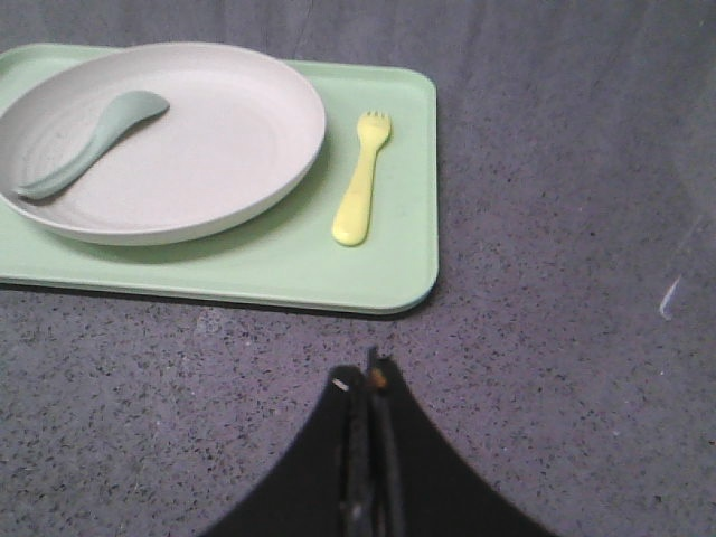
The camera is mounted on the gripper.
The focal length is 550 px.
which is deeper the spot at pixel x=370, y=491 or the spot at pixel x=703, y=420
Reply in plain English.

Comparing how far the spot at pixel x=370, y=491 and the spot at pixel x=703, y=420 are from the camera, the farther is the spot at pixel x=703, y=420.

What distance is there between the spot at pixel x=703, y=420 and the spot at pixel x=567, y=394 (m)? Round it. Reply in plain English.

The real-world distance between the spot at pixel x=703, y=420 and the spot at pixel x=567, y=394 is approximately 0.06 m.

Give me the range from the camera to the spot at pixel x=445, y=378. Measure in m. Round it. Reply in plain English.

The camera sees the spot at pixel x=445, y=378 at a depth of 0.28 m.

